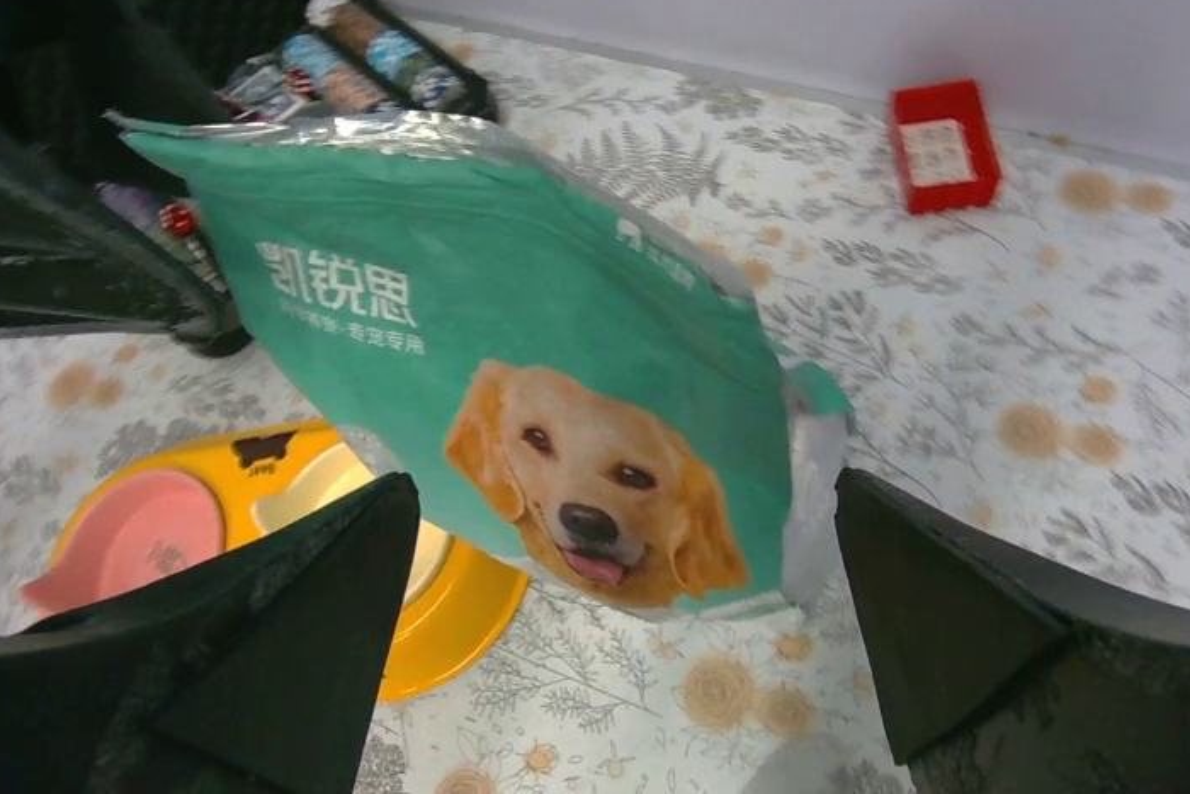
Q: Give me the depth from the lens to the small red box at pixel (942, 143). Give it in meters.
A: around 0.582 m
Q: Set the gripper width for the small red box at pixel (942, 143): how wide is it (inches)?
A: around 2.8 in
